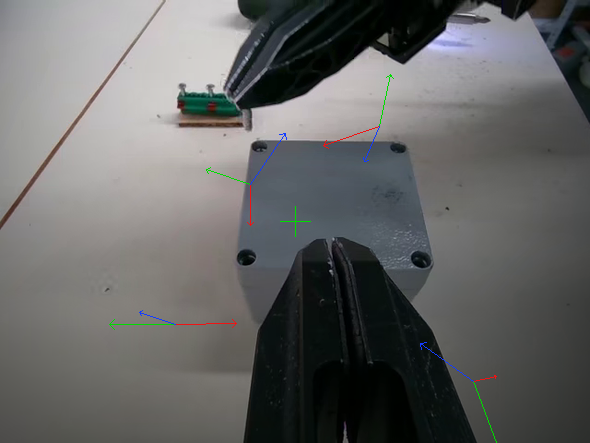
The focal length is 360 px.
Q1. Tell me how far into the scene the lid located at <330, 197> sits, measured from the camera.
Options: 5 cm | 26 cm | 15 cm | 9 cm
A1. 15 cm

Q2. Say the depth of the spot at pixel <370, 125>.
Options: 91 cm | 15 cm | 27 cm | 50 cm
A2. 27 cm

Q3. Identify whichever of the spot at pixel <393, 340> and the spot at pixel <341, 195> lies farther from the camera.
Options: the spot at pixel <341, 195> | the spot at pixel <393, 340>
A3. the spot at pixel <341, 195>

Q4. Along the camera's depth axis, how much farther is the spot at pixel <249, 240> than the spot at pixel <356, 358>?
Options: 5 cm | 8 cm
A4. 8 cm

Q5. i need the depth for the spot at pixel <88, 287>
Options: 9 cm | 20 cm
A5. 20 cm

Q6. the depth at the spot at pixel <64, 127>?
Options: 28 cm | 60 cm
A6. 28 cm

